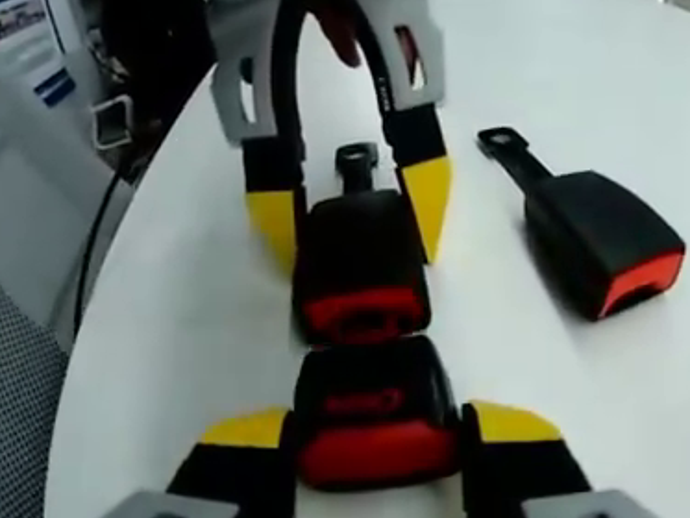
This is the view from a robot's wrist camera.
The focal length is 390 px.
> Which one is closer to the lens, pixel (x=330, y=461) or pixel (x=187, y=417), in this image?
Pixel (x=330, y=461)
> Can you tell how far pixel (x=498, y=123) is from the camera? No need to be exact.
255 millimetres
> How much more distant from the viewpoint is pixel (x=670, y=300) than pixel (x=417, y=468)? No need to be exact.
28 millimetres
